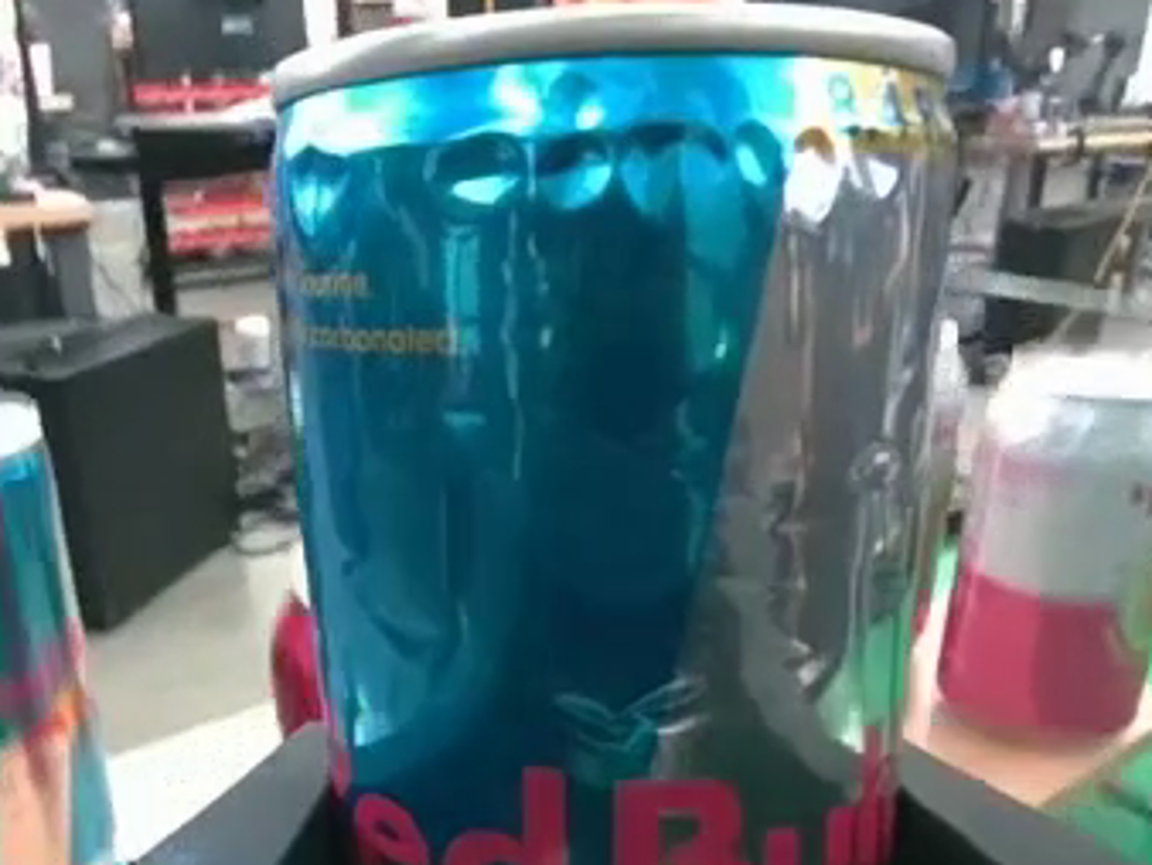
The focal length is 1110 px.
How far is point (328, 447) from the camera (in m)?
0.077
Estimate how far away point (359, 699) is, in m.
0.080
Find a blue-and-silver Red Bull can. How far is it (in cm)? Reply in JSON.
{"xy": [598, 475], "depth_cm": 6.8}
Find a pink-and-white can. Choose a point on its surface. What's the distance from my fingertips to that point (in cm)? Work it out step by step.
Where the fingertips would meet: at (606, 778), depth ~ 11.0 cm
Pink-and-white can: at (1065, 543), depth ~ 33.3 cm
Ahead = object depth - fingertip depth = 33.3 - 11.0 = 22.3 cm
Right of the fingertips ~ 16.0 cm
Down from the fingertips ~ -3.2 cm
Straight-line distance = sqrt(ahead**2 + right**2 + down**2) = sqrt(22.3**2 + 16.0**2 + (-3.2)**2) = 27.6 cm
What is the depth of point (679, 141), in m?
0.063
